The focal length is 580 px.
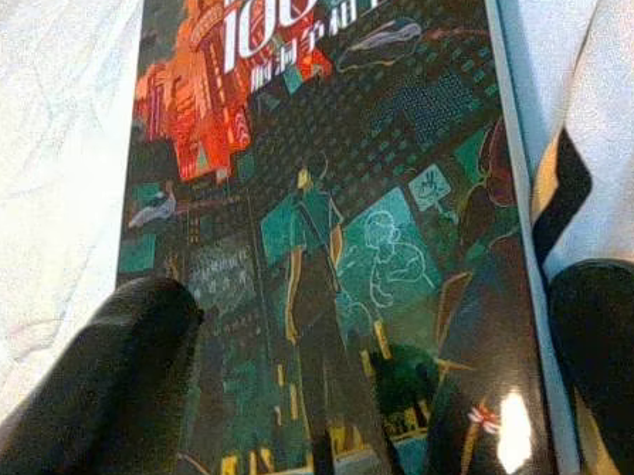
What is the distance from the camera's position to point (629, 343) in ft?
0.254

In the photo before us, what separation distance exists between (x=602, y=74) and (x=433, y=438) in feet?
0.251

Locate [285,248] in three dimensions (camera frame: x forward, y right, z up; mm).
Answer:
(149, -8, -3)

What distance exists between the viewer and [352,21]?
158 mm

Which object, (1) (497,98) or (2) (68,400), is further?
(1) (497,98)

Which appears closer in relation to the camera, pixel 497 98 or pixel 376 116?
pixel 497 98

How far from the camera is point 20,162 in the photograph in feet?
0.985

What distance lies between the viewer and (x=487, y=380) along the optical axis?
0.330 ft

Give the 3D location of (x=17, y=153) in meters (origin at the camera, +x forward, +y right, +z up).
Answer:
(0.308, -0.159, 0.044)

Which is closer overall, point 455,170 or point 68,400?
point 68,400

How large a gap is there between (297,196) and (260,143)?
1.10 inches

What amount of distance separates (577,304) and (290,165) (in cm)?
9.0

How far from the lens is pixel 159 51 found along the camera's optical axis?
23.2 centimetres

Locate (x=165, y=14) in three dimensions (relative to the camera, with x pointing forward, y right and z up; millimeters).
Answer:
(239, -62, 91)

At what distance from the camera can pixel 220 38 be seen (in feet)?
0.670

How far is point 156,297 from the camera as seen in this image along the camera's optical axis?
0.088 metres

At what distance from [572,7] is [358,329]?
8.9cm

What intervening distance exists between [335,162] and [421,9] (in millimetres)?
43

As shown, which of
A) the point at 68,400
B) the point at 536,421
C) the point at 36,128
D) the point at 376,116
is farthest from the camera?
the point at 36,128

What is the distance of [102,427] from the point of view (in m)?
0.062

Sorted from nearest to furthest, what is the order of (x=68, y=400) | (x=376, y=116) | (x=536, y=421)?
(x=68, y=400)
(x=536, y=421)
(x=376, y=116)

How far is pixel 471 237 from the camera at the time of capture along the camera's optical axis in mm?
112

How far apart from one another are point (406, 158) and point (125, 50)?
0.178 meters
